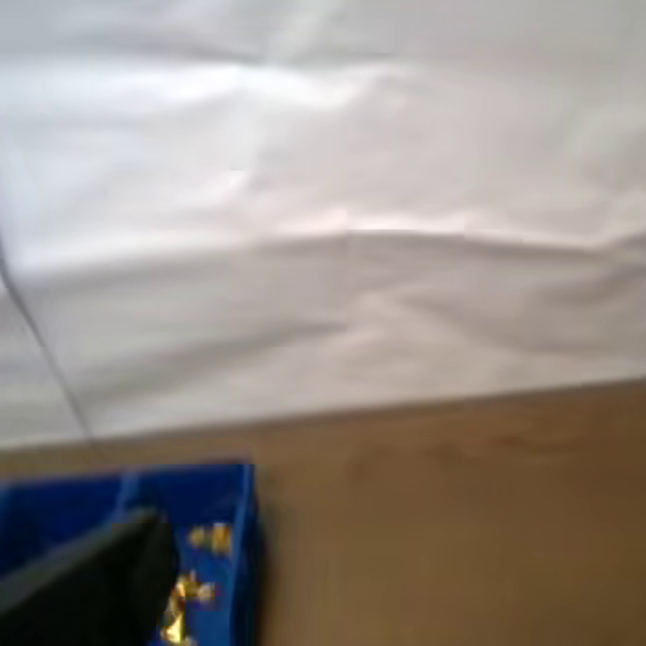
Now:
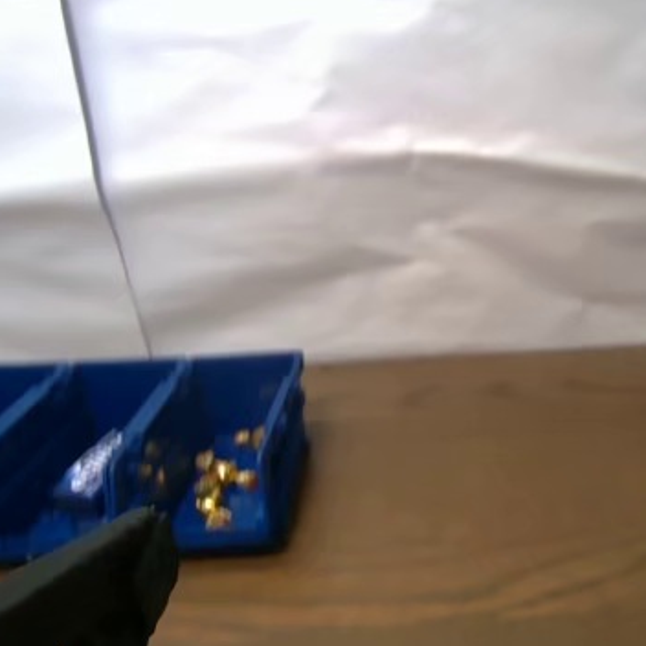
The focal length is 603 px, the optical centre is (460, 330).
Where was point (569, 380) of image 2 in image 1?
[508, 437]
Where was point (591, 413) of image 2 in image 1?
[529, 482]
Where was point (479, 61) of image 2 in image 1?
[422, 141]
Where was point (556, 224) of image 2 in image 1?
[499, 292]
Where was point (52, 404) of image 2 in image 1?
out of view
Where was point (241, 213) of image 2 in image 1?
[171, 299]
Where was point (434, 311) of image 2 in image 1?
[376, 371]
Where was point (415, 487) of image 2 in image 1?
[368, 586]
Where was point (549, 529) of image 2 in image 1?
[492, 631]
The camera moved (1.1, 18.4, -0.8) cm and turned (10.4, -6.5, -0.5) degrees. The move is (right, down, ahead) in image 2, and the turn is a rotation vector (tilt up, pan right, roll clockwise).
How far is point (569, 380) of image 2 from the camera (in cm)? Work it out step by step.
In image 1: (508, 437)
Lens distortion: small
Without the rotation = (508, 437) rotated by (-10.4, 6.5, 0.5) degrees = (581, 559)
Disparity in y = 559 - 380 = 179 px
Pixels from centre = 559 - 330 = 229 px
Depth = (focal length · move down - pixels from centre · move ahead) / disparity = (603 · 18.4 - 229 · (-0.8)) / 179 = (11095.2 - (-183.2)) / 179 = 11278.4 / 179 = 63.0 cm
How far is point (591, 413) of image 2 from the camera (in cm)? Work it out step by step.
In image 1: (529, 482)
Lens distortion: small
Without the rotation = (529, 482) rotated by (-10.4, 6.5, 0.5) degrees = (605, 611)
Disparity in y = 611 - 413 = 198 px
Pixels from centre = 611 - 330 = 281 px
Depth = (focal length · move down - pixels from centre · move ahead) / disparity = (603 · 18.4 - 281 · (-0.8)) / 198 = (11095.2 - (-224.8)) / 198 = 11320 / 198 = 57.2 cm
